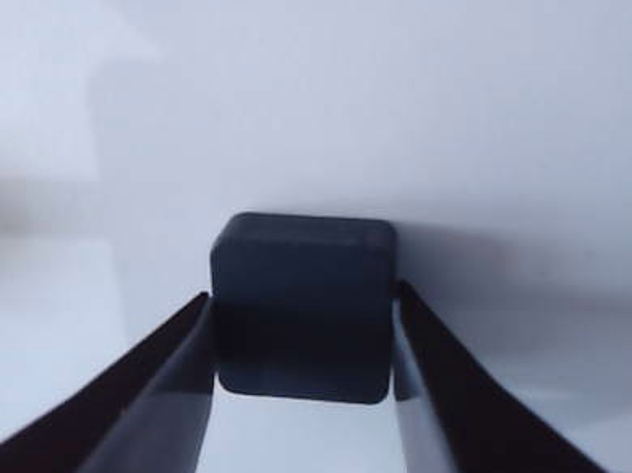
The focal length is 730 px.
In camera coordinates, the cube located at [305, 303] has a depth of 125 millimetres.
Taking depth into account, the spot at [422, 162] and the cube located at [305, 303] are 31 millimetres apart.
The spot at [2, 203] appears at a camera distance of 141 millimetres.
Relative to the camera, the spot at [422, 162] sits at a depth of 125 millimetres.
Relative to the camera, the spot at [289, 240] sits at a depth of 123 millimetres.
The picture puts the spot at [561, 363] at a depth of 139 millimetres.
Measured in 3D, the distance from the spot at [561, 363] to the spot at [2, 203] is 109 millimetres.
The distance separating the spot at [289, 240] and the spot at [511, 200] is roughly 39 millimetres.
